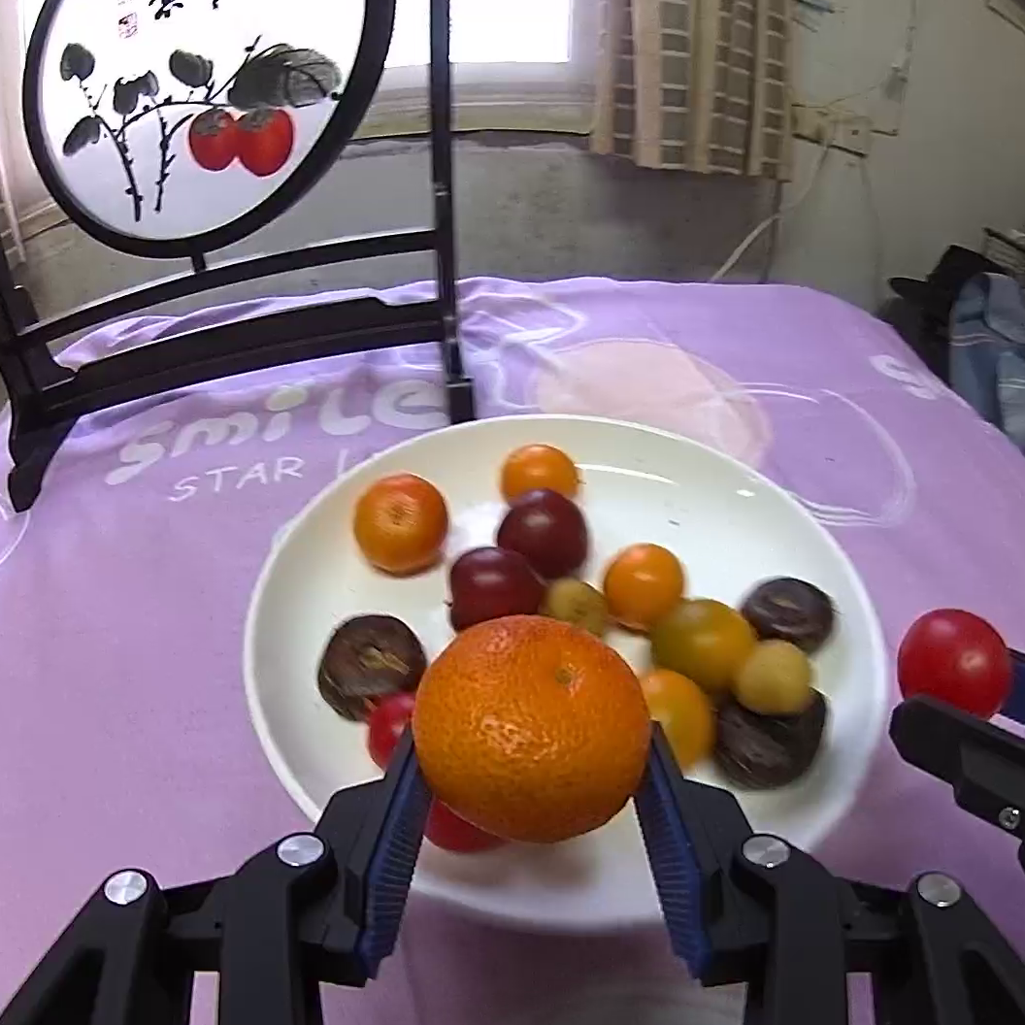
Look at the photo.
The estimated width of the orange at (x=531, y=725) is 4.1 centimeters.
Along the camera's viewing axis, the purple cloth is 20.4 centimeters out.
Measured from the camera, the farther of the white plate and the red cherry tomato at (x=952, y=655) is the white plate.
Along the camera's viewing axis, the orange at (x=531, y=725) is 9.3 centimeters out.
